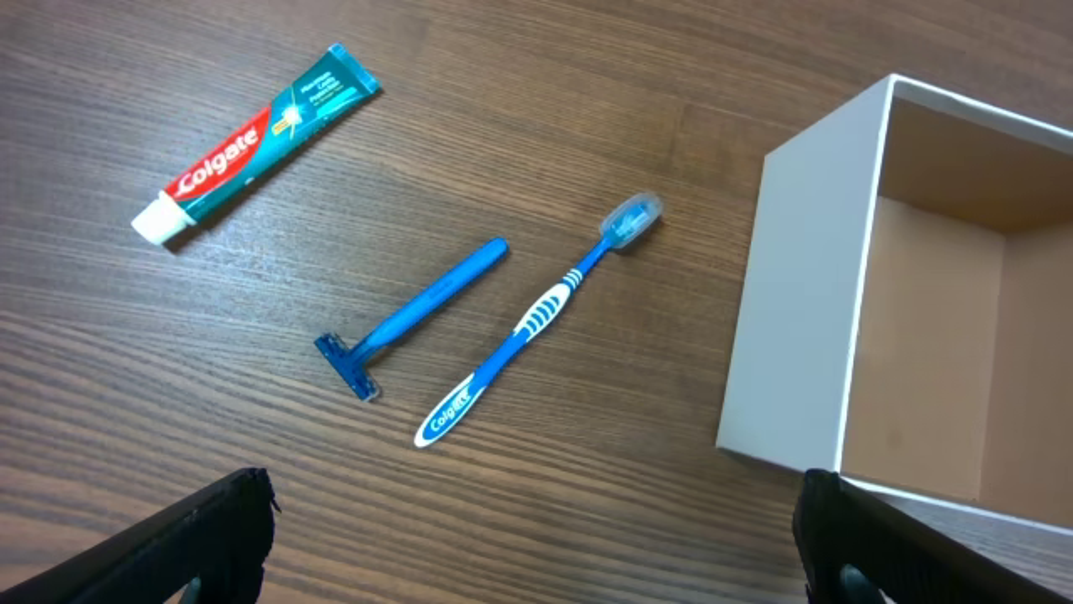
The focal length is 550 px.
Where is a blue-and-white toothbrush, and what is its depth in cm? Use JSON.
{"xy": [634, 215], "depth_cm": 30.3}
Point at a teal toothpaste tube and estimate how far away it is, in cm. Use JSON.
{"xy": [337, 84], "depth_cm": 29.6}
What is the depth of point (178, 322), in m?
0.278
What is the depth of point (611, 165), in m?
0.327
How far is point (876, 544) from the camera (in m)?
0.073
